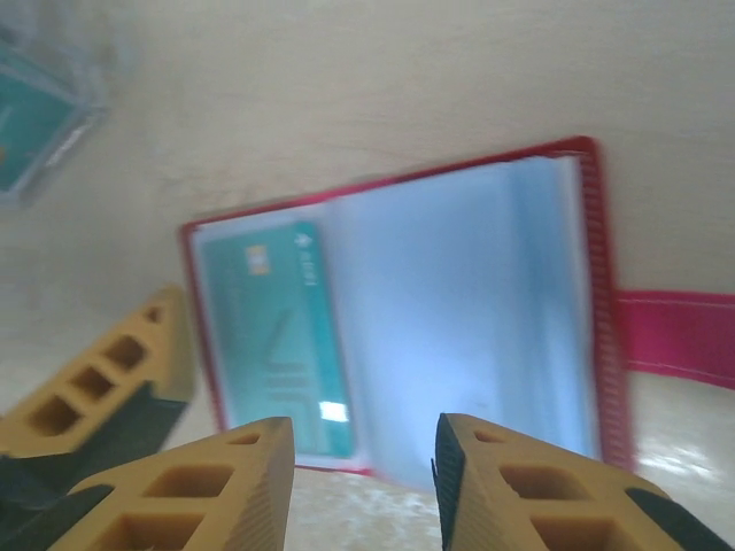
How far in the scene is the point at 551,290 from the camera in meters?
0.121

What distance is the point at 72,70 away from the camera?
8.38 inches

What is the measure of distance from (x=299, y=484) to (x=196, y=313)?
0.086 meters

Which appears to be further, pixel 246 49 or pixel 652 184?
pixel 246 49

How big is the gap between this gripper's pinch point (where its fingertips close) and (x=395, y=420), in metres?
0.060

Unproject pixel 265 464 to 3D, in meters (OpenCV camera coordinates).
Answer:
(-0.016, 0.030, 0.071)

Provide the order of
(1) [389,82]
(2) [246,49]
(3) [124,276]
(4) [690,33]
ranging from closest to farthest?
(4) [690,33], (1) [389,82], (2) [246,49], (3) [124,276]

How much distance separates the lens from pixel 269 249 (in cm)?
16.8

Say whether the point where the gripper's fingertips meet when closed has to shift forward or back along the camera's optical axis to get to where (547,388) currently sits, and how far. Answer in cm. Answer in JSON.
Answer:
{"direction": "forward", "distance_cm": 3.2}

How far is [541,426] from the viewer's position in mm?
128

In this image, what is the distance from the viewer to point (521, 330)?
127 millimetres

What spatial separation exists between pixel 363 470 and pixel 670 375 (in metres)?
0.104

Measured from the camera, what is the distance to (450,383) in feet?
0.458

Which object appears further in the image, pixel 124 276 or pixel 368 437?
pixel 124 276

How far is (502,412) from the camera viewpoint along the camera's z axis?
0.436 ft

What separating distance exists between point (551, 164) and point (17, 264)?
0.310m

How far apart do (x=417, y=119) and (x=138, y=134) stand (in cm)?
13.9

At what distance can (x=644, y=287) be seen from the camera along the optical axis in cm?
11.7

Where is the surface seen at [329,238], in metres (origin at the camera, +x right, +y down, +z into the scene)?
(-0.012, -0.012, 0.155)

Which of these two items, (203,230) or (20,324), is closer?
(203,230)

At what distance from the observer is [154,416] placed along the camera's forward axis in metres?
0.136

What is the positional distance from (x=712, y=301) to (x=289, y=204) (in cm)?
13.2

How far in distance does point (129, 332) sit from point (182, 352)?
0.058 feet

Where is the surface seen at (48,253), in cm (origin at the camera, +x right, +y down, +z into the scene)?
(-18.3, -1.1, 26.0)

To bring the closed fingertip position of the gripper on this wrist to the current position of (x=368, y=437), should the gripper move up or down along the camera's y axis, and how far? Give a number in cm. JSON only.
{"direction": "down", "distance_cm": 2.4}

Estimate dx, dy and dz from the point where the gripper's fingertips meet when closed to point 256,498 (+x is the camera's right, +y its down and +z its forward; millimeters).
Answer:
(-17, -1, -28)

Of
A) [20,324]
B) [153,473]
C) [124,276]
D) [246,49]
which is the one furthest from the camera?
[20,324]
